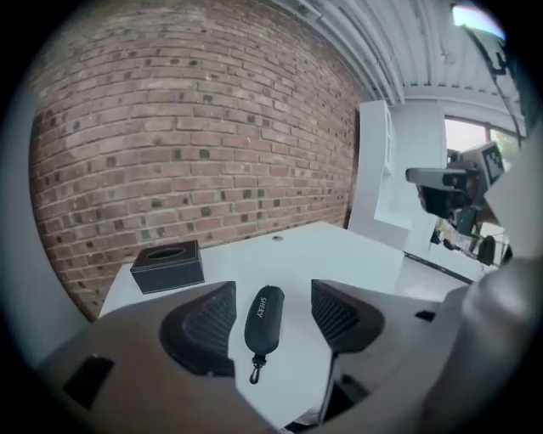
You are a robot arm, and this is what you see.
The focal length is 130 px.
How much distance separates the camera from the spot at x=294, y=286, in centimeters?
35.8 cm
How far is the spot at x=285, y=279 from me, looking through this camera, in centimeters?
38.5 cm
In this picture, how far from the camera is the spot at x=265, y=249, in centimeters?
56.8 cm
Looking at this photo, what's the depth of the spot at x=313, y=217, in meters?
0.963 m
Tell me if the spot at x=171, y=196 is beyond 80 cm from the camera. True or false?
false
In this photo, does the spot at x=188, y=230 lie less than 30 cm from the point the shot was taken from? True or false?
false
